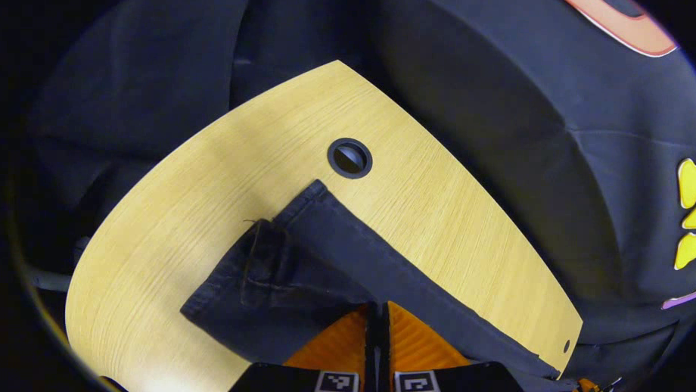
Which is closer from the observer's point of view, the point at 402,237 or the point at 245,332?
the point at 245,332

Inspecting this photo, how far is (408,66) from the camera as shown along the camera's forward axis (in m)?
0.29

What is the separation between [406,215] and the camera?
28.4 cm

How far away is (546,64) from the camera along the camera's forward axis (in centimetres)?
16.7

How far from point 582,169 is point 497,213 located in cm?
17.6

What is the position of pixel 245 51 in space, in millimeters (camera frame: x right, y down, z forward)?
(-224, -338, 385)

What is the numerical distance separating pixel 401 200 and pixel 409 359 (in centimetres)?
22.9

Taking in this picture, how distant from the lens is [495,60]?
20.7 centimetres

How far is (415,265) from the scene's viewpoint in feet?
0.85

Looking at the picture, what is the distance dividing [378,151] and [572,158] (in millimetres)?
280

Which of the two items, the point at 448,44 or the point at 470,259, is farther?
the point at 470,259

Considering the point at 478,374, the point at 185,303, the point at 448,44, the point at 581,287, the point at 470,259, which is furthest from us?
the point at 581,287

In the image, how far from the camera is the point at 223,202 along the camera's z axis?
214mm

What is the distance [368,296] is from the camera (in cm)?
22.3

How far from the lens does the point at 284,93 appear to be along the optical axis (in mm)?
290

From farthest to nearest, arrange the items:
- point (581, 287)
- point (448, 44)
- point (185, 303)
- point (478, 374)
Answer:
point (581, 287), point (448, 44), point (185, 303), point (478, 374)

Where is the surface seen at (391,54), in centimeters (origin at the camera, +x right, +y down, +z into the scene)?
(5.3, -23.3, 28.9)

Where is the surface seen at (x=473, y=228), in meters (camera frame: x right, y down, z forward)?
(0.187, 0.053, 0.322)

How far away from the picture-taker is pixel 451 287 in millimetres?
266

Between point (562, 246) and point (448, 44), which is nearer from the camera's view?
point (448, 44)

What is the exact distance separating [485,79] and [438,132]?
0.433 feet

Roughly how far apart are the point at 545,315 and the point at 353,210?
1.602ft

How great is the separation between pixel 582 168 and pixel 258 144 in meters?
0.43
